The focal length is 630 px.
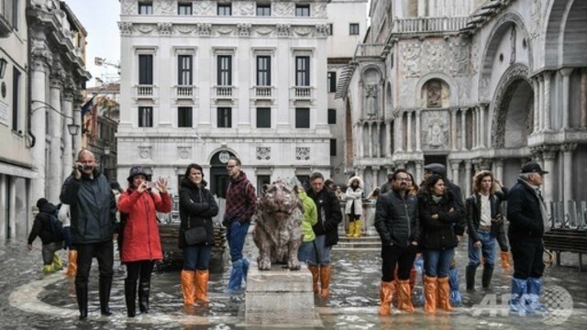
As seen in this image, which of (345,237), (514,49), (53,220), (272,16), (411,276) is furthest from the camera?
(272,16)

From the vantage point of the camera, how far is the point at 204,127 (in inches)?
1714

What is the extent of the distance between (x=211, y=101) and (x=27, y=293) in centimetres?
3443

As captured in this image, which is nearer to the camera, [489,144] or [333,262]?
[333,262]

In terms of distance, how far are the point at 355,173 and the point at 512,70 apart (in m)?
16.2

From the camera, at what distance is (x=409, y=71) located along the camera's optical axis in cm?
3008

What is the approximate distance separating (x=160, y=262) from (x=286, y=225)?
6101 millimetres

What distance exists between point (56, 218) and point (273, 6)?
3444 cm

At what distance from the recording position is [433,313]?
8.18 meters

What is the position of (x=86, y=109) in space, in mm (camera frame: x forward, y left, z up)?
(38125, 12518, 3359)

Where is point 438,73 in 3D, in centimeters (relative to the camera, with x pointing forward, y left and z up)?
(2962, -684, 429)

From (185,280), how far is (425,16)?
25.9 meters

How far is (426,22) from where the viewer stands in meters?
29.8

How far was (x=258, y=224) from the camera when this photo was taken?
27.5 ft

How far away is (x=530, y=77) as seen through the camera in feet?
70.9

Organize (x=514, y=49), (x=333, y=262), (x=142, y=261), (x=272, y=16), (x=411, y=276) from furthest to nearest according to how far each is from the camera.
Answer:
1. (x=272, y=16)
2. (x=514, y=49)
3. (x=333, y=262)
4. (x=411, y=276)
5. (x=142, y=261)

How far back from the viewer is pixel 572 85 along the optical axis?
65.4 feet

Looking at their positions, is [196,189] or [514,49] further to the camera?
[514,49]

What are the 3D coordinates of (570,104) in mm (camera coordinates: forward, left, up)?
(19969, -8766, 1934)

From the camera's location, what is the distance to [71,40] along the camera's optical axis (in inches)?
1382

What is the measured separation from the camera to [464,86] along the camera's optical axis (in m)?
29.4

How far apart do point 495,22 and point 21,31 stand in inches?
735

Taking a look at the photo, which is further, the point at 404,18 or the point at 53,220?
the point at 404,18
